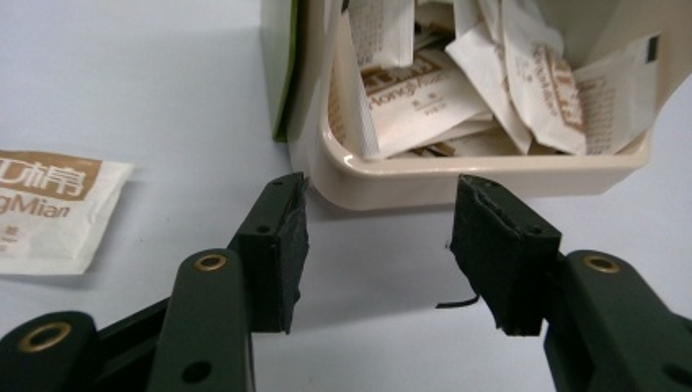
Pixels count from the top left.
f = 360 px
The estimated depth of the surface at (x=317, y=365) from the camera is 5 inches.
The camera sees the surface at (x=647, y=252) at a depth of 7 inches.
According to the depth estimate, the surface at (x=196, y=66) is 8 inches from the camera.
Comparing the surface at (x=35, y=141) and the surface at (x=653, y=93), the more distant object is the surface at (x=35, y=141).
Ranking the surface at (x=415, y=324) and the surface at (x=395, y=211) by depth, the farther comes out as the surface at (x=395, y=211).
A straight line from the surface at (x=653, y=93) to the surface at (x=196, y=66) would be 8 inches long.
